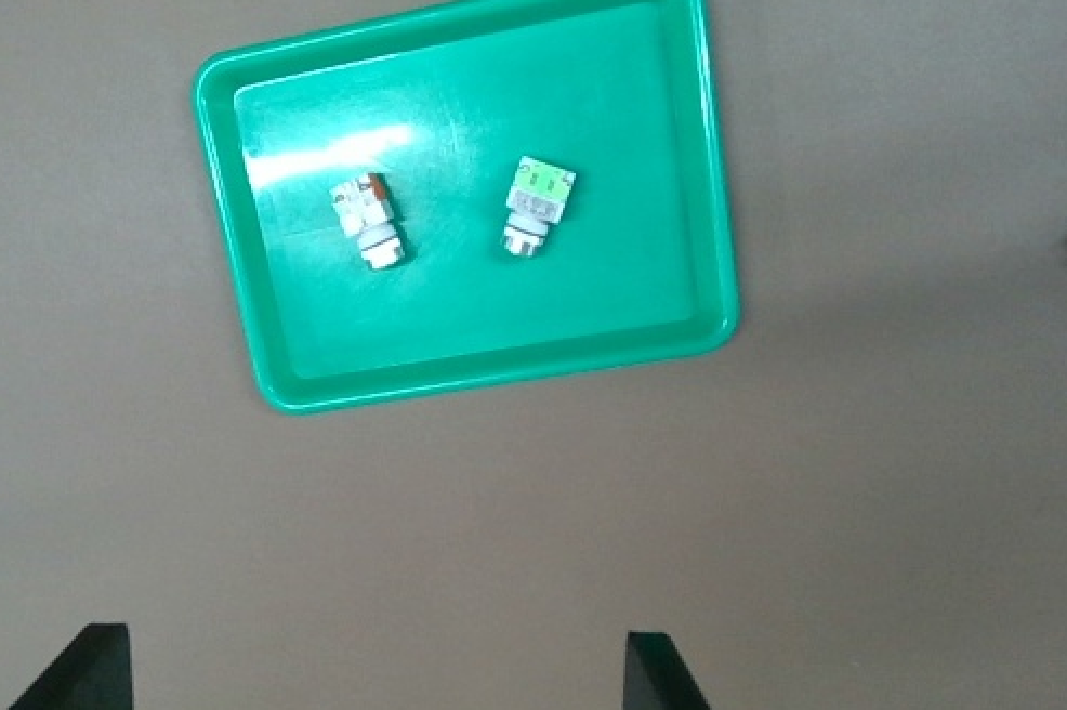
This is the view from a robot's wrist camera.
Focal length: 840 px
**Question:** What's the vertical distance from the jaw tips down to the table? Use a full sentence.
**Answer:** To bring its tips level with the table, the hand must descend 450 mm.

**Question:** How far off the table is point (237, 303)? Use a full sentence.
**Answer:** Measured up from the table, point (237, 303) is at 20 mm.

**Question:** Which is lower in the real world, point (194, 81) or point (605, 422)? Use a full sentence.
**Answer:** The one that's lower is point (605, 422).

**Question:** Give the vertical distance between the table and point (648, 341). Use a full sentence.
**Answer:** Point (648, 341) is 15 mm above the table.

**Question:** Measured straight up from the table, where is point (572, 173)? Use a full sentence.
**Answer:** Relative to the table, the height of point (572, 173) is 26 mm.

